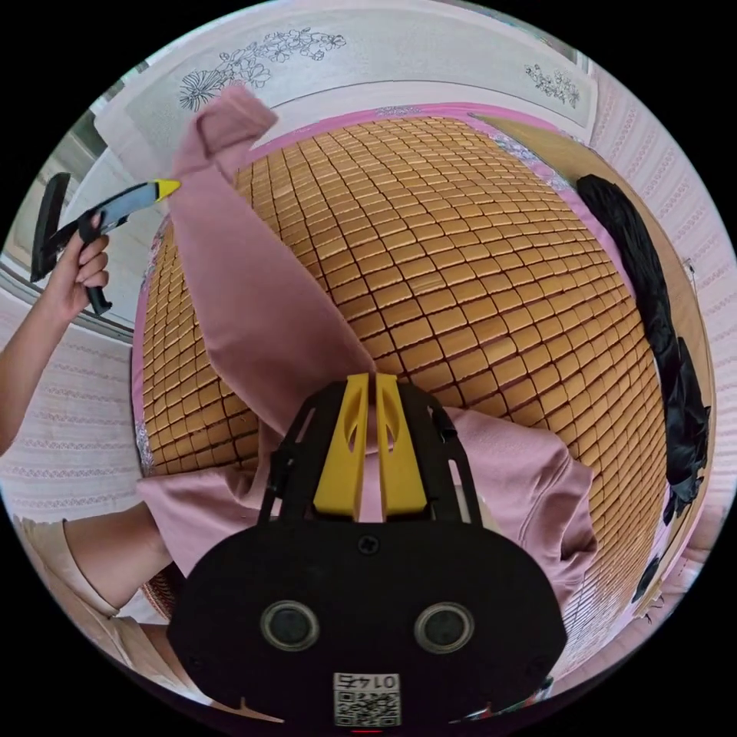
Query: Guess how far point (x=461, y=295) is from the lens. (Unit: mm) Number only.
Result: 207
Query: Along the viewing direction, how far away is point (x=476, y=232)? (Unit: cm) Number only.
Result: 22.1
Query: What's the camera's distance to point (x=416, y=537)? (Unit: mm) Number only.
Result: 45
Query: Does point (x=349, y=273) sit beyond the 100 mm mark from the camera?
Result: yes
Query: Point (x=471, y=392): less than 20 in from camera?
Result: yes
